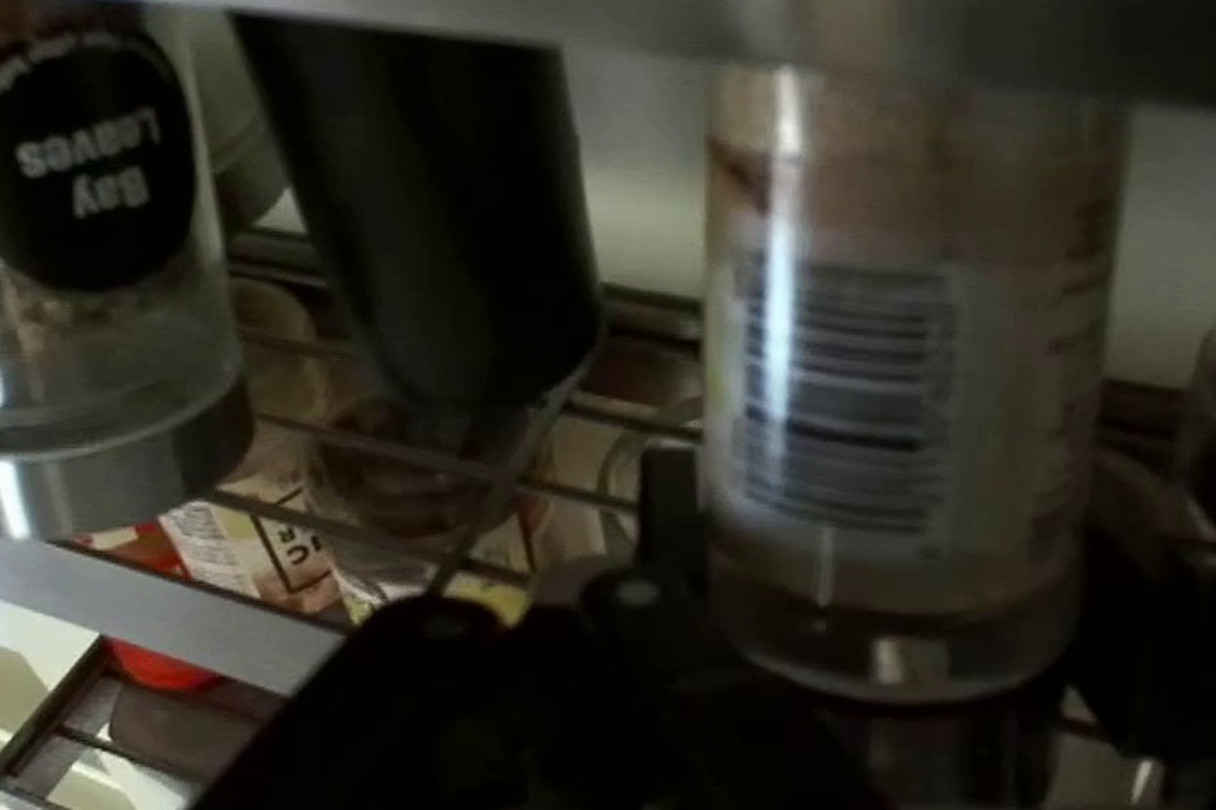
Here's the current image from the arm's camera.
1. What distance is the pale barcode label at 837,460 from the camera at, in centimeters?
Approximately 12.1 cm
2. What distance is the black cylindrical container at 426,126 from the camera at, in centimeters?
Approximately 14.9 cm
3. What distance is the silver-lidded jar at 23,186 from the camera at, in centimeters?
Approximately 13.8 cm
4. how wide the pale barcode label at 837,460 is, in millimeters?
Approximately 21 mm
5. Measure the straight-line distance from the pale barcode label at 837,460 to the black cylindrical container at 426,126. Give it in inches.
Approximately 2.5 in
